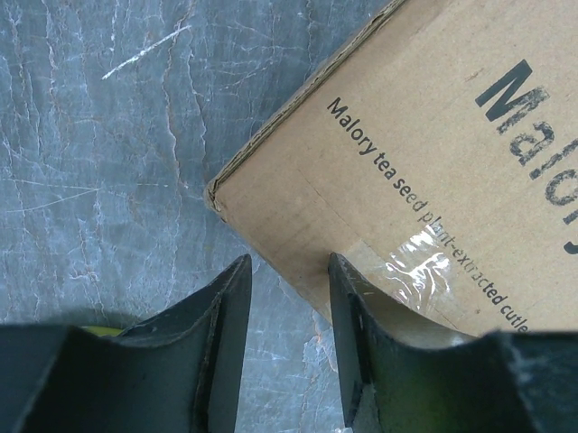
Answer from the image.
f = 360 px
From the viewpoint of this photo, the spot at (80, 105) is 24 cm away.
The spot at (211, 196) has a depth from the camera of 14 cm.
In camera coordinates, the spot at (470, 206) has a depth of 14 cm.
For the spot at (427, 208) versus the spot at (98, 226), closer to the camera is the spot at (427, 208).
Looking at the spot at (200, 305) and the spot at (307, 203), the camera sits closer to the spot at (200, 305).
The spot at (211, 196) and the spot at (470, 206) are 10 cm apart.
